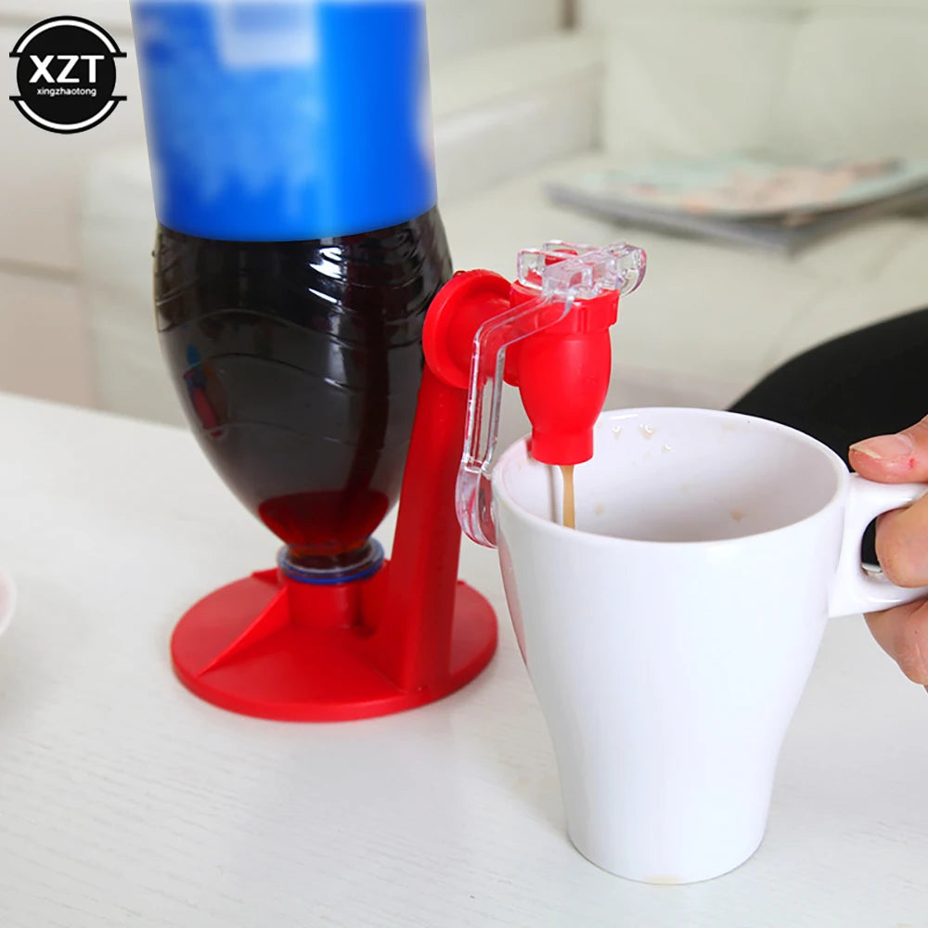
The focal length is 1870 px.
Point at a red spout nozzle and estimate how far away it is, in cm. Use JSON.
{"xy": [565, 378], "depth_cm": 52.0}
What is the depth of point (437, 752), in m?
0.592
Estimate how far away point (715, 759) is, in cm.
50.7
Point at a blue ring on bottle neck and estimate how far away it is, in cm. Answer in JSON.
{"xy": [333, 572], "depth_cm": 64.7}
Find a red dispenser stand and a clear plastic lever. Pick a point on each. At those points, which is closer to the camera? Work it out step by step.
Red dispenser stand: pixel (379, 609), depth: about 64.7 cm
Clear plastic lever: pixel (516, 325), depth: about 52.4 cm
Compare the depths: 52.4 < 64.7
Closer: clear plastic lever
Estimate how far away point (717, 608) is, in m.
0.478
